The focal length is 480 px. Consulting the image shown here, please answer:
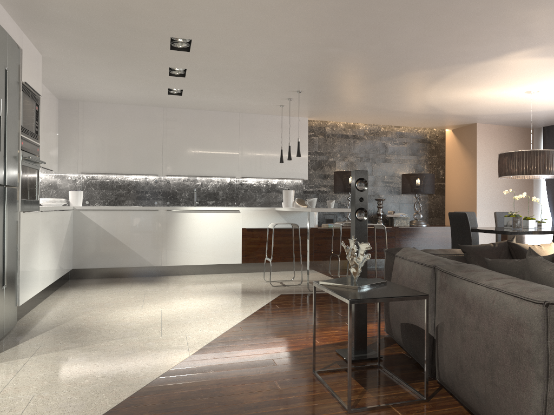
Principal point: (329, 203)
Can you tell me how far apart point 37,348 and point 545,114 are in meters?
7.29

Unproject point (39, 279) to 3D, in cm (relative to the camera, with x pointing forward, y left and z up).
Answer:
(469, 286, -75)

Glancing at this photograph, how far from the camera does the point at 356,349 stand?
3218 millimetres

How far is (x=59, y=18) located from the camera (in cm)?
377

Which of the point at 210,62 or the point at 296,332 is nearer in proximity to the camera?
the point at 296,332

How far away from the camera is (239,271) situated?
284 inches

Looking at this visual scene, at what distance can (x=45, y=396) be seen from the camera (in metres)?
2.52

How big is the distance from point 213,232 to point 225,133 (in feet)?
5.20

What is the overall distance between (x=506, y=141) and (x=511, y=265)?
258 inches

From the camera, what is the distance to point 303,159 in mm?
7886

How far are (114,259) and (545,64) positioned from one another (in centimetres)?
590

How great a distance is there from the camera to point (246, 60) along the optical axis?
15.8 ft

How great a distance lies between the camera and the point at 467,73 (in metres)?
5.23

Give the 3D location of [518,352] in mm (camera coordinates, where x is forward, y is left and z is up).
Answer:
(1859, -738, -586)

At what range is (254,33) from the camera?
407 cm

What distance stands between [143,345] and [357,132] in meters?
5.94

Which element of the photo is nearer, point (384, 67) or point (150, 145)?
point (384, 67)

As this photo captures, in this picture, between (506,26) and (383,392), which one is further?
(506,26)

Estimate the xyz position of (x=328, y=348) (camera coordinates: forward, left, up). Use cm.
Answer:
(341, 1, -105)

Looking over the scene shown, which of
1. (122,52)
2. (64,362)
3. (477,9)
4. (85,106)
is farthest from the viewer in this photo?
(85,106)

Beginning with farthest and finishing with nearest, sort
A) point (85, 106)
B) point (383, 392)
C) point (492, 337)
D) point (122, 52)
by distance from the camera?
point (85, 106) → point (122, 52) → point (383, 392) → point (492, 337)

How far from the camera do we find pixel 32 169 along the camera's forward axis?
447cm

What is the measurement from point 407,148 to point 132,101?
479 centimetres
